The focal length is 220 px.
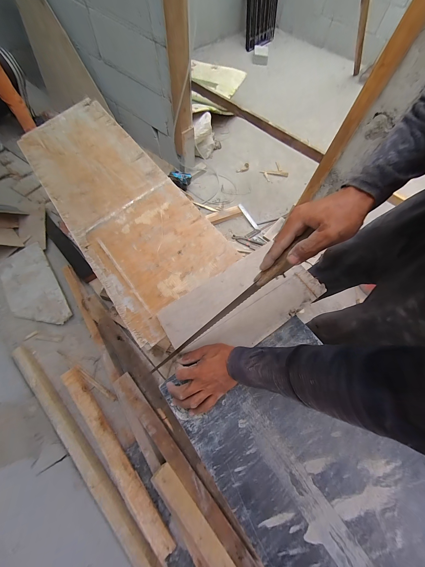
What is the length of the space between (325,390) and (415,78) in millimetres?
840

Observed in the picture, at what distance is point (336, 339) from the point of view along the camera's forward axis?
56.2 cm

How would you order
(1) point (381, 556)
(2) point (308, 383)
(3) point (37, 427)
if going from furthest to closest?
(3) point (37, 427)
(1) point (381, 556)
(2) point (308, 383)

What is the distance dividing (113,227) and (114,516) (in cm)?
96.1

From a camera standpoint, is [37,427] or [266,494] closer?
[266,494]

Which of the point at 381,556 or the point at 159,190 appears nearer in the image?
the point at 381,556

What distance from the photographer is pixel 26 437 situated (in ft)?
2.345

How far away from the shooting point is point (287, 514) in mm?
384

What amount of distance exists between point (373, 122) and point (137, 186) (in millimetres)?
755

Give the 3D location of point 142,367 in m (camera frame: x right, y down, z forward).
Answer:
(-0.300, 0.361, 0.932)

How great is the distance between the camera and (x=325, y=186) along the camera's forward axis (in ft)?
3.021

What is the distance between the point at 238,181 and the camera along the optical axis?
59.58 inches

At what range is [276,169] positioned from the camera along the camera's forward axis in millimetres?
1562

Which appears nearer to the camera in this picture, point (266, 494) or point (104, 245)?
point (266, 494)

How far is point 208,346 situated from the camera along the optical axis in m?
0.443

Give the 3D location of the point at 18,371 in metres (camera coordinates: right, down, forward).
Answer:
(-0.829, 0.376, 0.924)

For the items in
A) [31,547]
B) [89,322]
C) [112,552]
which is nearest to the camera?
[31,547]

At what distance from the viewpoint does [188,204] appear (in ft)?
2.006

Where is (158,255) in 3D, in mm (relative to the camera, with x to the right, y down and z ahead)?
(-142, -72, 564)

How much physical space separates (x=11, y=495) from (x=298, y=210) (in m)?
0.924

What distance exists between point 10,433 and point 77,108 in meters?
1.117

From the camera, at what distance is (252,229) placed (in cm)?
137.1

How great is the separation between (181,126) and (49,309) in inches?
47.27
